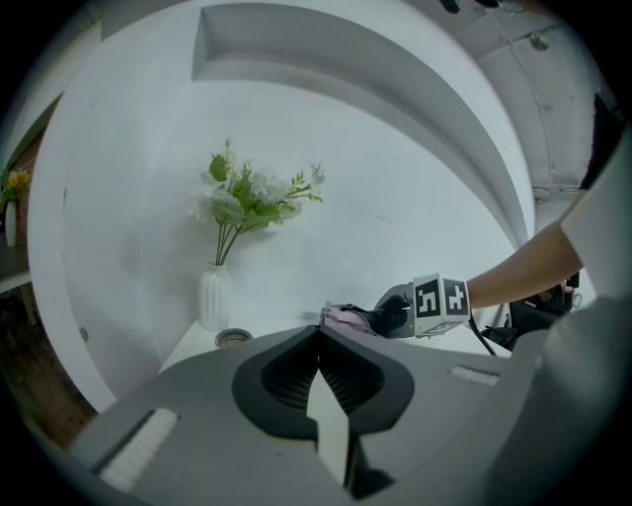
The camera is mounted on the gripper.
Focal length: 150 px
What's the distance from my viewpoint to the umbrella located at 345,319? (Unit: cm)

I'd say 25.9 centimeters.

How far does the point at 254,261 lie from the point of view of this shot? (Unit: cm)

The point at 254,261 sits about 29.9 centimeters away.

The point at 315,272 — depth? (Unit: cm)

33.6 centimeters.

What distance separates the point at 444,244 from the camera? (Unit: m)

Approximately 0.442 meters.

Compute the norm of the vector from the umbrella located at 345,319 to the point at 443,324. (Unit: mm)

Just about 162 millimeters.

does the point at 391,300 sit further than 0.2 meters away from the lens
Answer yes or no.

yes

